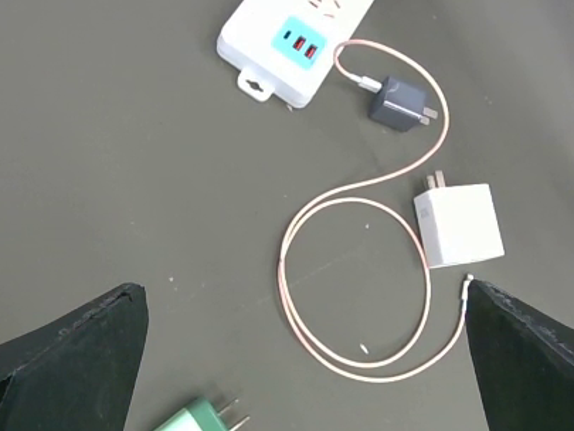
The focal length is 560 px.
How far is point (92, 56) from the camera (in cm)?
38.3
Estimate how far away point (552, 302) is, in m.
0.454
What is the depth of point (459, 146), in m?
0.460
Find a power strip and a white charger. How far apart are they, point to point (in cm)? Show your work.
Power strip: pixel (308, 4), depth: about 41.0 cm
White charger: pixel (455, 216), depth: about 40.9 cm
Gap across the image: about 19.1 cm
Depth gap = 41.0 - 40.9 = 0.1 cm
Distance = sqrt(gap across the image^2 + depth gap^2) = sqrt(19.1^2 + 0.1^2) = 19.1 cm
